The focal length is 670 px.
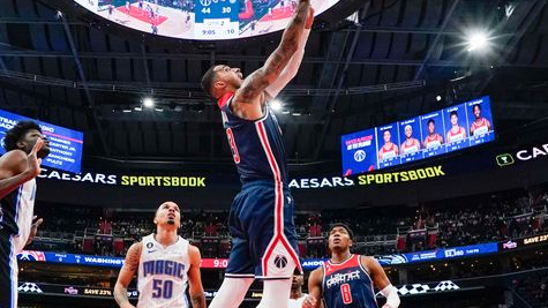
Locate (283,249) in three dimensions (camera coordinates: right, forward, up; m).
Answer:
(0.07, 4.81, -0.69)

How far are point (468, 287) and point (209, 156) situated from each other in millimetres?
15212

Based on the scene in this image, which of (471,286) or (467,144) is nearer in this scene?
(467,144)

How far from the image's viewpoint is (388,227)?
1426 inches

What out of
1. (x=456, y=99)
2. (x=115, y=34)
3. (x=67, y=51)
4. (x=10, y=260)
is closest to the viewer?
(x=10, y=260)

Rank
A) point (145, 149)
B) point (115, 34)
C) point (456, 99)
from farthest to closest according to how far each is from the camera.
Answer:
point (145, 149), point (456, 99), point (115, 34)

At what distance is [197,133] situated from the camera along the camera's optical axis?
115 feet

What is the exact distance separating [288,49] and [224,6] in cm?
1633

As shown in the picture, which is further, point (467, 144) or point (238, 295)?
point (467, 144)

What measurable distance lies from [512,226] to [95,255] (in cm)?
2016

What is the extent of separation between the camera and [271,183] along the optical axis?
5.05 m

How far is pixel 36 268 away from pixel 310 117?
648 inches

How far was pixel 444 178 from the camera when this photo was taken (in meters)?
36.6

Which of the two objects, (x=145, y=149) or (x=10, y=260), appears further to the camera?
(x=145, y=149)

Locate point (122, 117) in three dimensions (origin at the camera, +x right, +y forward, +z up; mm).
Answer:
(-6947, 30800, 1696)

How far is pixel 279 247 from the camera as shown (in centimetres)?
481

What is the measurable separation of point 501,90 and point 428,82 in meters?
3.59

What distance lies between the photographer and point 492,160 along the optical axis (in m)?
32.1

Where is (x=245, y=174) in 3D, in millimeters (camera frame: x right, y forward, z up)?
(-225, 5219, -161)

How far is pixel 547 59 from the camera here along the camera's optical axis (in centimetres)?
2692

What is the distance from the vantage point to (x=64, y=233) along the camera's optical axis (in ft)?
111

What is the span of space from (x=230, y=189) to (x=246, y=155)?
32.0 metres

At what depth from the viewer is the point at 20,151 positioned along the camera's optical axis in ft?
17.0
